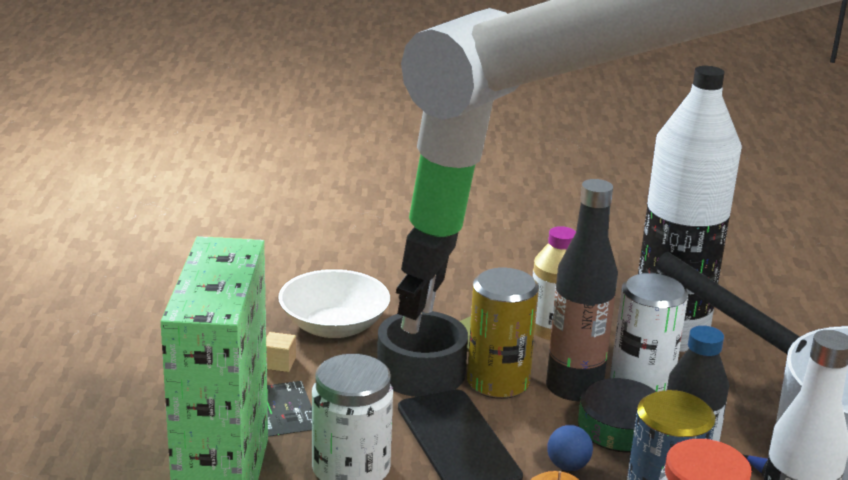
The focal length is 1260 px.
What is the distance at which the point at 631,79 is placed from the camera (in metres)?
2.169

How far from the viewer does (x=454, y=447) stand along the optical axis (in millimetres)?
1202

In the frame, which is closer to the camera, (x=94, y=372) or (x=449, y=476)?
(x=449, y=476)

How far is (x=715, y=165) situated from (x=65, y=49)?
131.2 cm

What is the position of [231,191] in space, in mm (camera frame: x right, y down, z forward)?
(-261, -66, 1705)

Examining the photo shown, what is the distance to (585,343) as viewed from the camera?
1.262 m

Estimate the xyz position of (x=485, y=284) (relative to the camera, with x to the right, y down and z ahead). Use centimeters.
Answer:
(6.1, 4.4, 125.5)

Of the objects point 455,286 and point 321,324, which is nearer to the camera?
point 321,324

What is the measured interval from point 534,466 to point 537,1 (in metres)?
1.542

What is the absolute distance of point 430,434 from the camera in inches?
47.99

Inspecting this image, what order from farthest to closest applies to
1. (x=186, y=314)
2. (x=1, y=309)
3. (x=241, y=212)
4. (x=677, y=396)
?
(x=241, y=212), (x=1, y=309), (x=677, y=396), (x=186, y=314)

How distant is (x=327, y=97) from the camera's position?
6.668ft

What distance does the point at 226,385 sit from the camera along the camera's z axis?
3.323 ft

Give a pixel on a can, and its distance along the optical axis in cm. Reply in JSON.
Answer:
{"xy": [502, 332], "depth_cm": 125.1}

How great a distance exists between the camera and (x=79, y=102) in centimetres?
196.9

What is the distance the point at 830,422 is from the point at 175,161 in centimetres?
107.2

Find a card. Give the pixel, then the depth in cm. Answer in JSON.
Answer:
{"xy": [288, 408], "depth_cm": 126.0}

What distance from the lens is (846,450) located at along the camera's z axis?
3.289ft

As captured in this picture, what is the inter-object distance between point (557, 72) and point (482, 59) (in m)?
0.051
